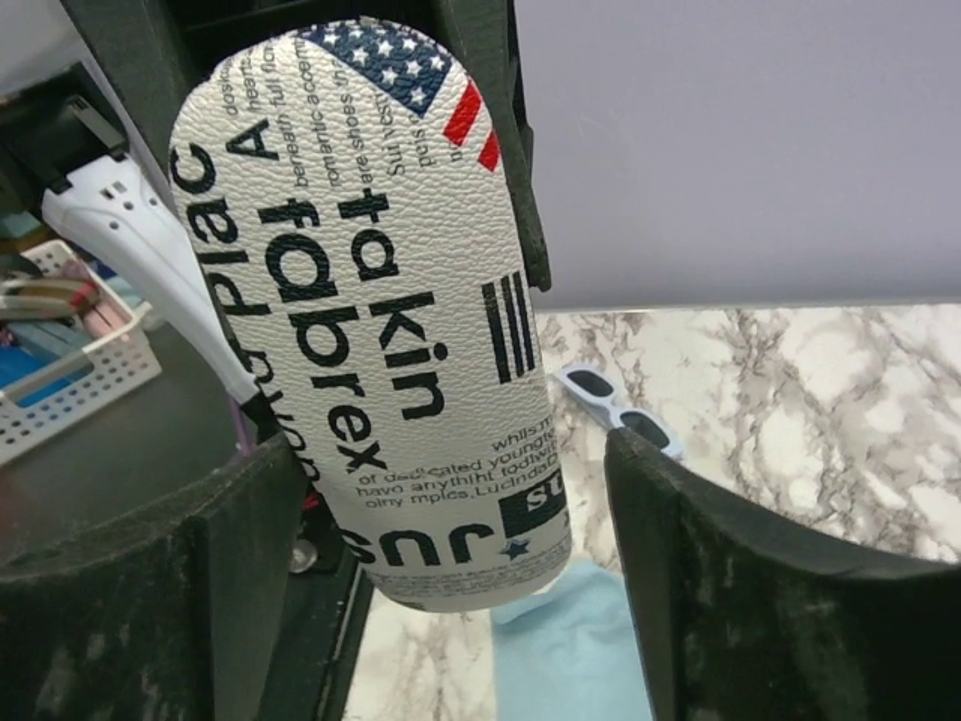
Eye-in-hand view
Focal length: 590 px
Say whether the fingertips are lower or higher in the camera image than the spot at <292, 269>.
lower
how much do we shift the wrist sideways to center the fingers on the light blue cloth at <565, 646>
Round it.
0.06 meters right
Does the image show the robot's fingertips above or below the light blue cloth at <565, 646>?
above
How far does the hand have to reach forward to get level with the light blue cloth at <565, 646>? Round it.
0.04 meters
